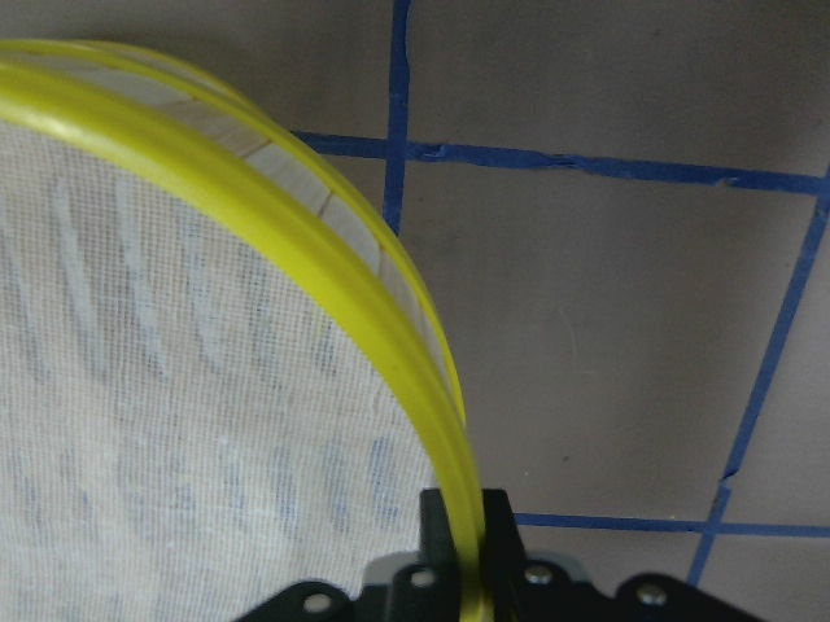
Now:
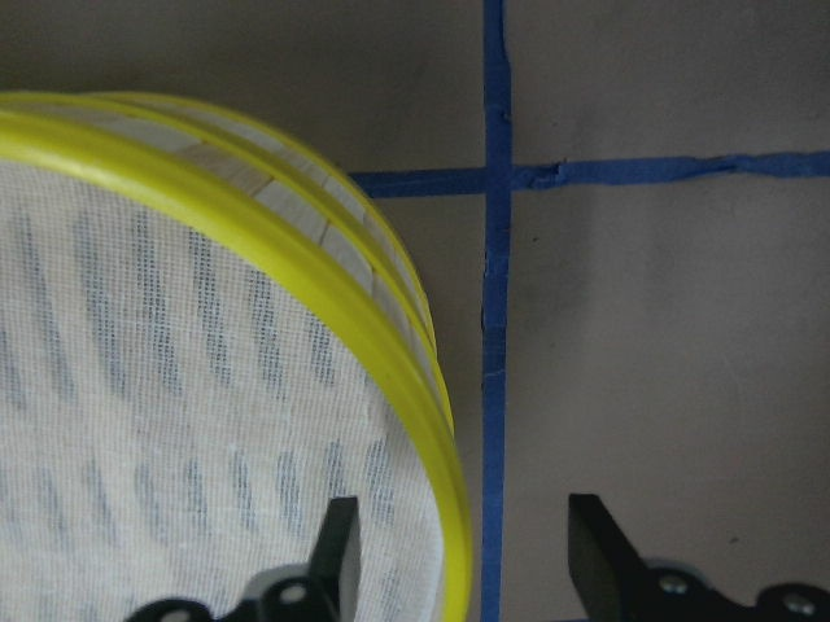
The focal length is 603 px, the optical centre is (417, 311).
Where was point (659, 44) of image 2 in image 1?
[520, 65]
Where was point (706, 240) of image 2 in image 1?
[549, 216]
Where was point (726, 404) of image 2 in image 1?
[560, 347]
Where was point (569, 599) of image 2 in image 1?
hidden
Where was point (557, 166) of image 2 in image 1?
[440, 146]
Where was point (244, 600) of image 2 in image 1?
on the gripper
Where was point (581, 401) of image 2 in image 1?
[449, 330]
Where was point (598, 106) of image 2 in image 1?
[473, 105]
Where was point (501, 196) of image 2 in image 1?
[397, 163]
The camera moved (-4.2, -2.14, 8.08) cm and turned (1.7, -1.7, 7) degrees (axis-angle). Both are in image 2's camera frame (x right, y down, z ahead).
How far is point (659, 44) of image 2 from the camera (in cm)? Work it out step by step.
In image 1: (520, 65)
Lens distortion: small
Corrected for the turn = (520, 65) rotated by (-1.7, 1.7, -7) degrees = (508, 73)
Shift in x = 508 - 659 = -151 px
Pixels from centre = 508 - 417 = 91 px
Depth = (focal length × move right - pixels from centre × move ahead) / shift = (603 × (-4.2) - 91 × 8.08) / (-151) = (-2532.6 - 735.28) / (-151) = -3267.88 / (-151) = 21.6 cm
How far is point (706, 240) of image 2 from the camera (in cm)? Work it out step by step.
In image 1: (549, 216)
Lens distortion: small
Corrected for the turn = (549, 216) rotated by (-1.7, 1.7, -7) degrees = (556, 217)
Shift in x = 556 - 706 = -150 px
Pixels from centre = 556 - 417 = 139 px
Depth = (focal length × move right - pixels from centre × move ahead) / shift = (603 × (-4.2) - 139 × 8.08) / (-150) = (-2532.6 - 1123.12) / (-150) = -3655.72 / (-150) = 24.4 cm
